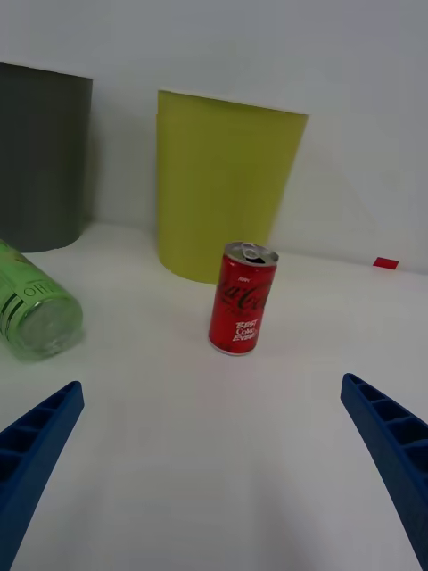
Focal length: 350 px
Operator: Is the light green bin near 226,183's width bigger than 40 cm? Answer yes or no.
Robot: no
Operator: In three-dimensional space, how far apart are the red can near 241,299 and the light green bin near 226,183? Tell me briefly.
Robot: That's roughly 16.3 cm.
Operator: Report the point-to-point distance between the gray bin near 42,156 and the green-label bottle near 34,307. Tell me briefly.
Robot: Just about 24.5 cm.
